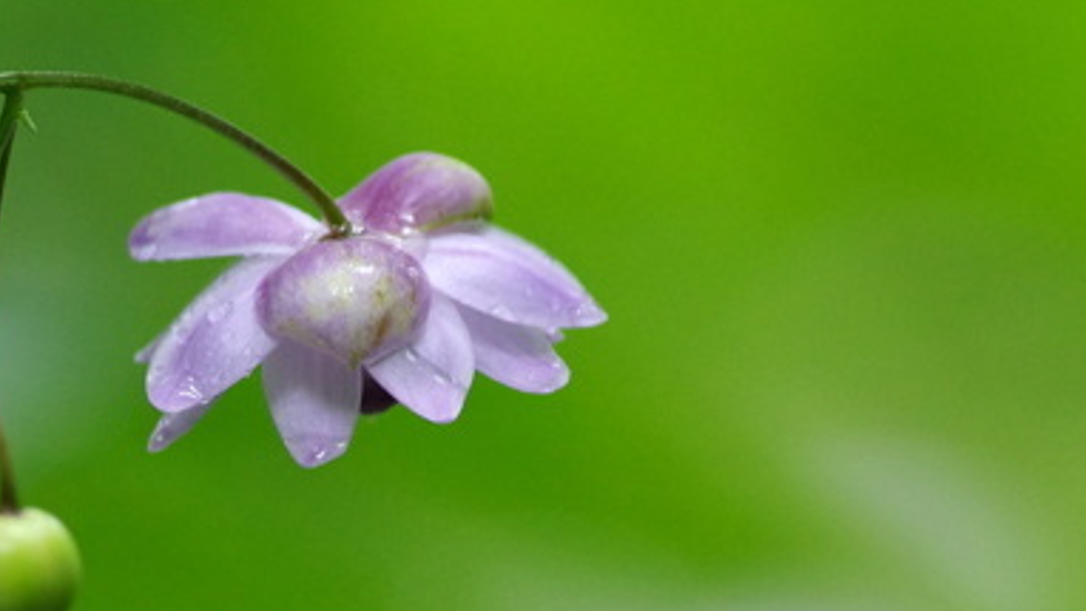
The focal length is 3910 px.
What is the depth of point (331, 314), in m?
0.310
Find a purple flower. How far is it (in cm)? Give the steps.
Pixel: (359, 305)
Edge pixels: (146, 350), (581, 288)
Size in pixels = √((581 - 146)² + (350 - 288)²) = 439 px
True size ≈ 3.6 cm
Distance = focal length × true size / size in pixels = 3910 × 3.6 / 439 = 32.1 cm
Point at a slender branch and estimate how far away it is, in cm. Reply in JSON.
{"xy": [66, 80], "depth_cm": 27.6}
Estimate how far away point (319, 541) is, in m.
0.430
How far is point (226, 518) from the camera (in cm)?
42.4
